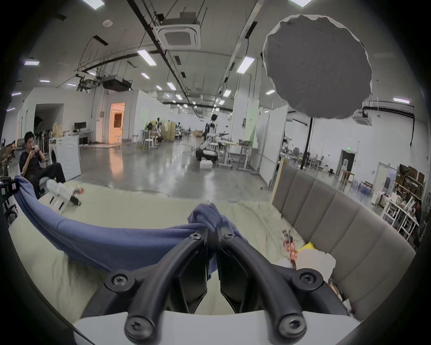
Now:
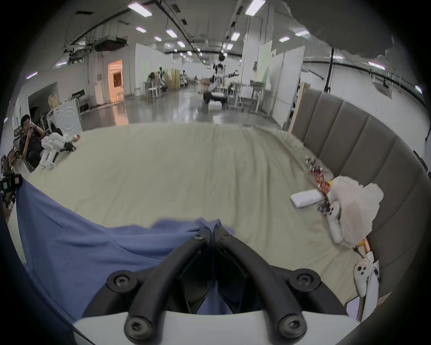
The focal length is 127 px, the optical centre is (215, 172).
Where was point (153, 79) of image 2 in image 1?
[150, 129]
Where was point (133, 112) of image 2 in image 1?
[129, 158]
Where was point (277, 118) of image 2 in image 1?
[263, 175]
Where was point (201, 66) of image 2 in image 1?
[195, 118]
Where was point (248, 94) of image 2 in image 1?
[237, 150]
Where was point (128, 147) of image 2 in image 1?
[134, 222]
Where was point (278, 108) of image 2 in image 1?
[264, 165]
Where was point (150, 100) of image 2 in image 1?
[146, 150]
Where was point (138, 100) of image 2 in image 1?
[134, 147]
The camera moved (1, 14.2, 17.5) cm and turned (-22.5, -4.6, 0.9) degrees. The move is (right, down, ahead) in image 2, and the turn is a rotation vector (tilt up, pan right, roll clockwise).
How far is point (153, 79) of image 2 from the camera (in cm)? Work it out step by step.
Same point in image 1: (150, 129)
Lens distortion: too large to triangulate
Estimated depth ≈ 410.7 cm
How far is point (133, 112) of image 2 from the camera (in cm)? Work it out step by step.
Same point in image 1: (129, 158)
Lens distortion: too large to triangulate
Estimated depth ≈ 280.1 cm
